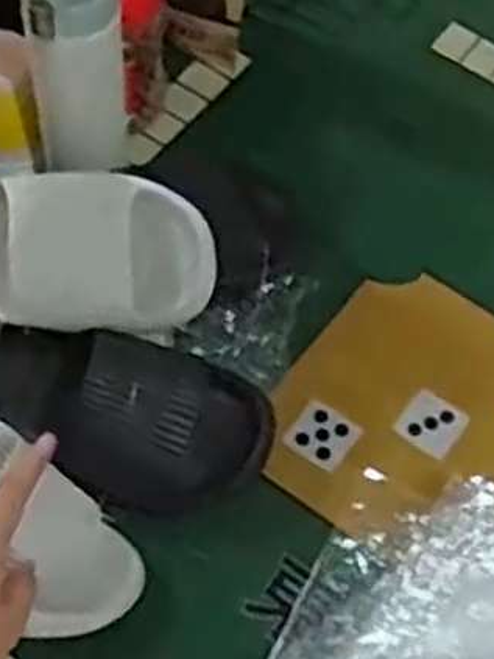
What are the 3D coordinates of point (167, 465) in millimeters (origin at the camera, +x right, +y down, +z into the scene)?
(-52, 89, 696)

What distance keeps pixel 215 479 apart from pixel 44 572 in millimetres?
129

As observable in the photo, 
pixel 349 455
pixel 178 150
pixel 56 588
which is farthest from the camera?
pixel 178 150

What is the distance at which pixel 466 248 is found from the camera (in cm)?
83.4

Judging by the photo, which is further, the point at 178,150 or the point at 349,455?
the point at 178,150

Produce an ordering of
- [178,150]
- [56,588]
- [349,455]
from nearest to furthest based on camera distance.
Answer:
[56,588] < [349,455] < [178,150]

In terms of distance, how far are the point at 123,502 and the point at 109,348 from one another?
0.329 feet

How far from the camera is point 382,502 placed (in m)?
0.723

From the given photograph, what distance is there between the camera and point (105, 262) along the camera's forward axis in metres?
0.697

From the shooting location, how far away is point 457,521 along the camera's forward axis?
0.682m

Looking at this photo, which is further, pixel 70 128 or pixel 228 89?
pixel 228 89

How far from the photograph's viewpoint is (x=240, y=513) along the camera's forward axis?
2.345ft

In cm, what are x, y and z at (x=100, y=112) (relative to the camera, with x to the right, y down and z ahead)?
(-10.3, -15.2, 77.2)

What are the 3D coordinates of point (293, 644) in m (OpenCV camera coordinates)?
(0.029, 0.196, 0.654)

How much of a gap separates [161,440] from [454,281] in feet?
0.889

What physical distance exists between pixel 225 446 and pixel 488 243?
27.8 centimetres

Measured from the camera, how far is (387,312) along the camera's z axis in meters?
0.803

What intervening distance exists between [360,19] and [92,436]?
47.2 centimetres

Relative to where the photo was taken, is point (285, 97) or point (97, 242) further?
point (285, 97)

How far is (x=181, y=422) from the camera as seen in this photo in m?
0.701

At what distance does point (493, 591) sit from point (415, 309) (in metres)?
0.229

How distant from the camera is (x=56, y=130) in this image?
75.8 cm

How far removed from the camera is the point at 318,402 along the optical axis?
2.508 feet
